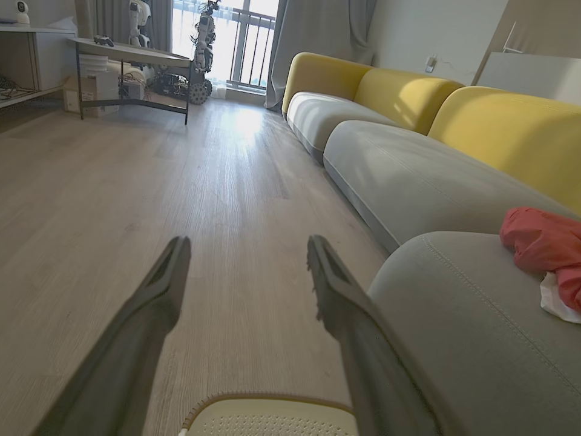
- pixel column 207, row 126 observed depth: 2.2 metres
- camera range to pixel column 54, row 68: 1.6 metres
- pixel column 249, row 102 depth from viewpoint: 3.5 metres
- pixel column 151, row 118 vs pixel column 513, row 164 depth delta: 0.8 metres
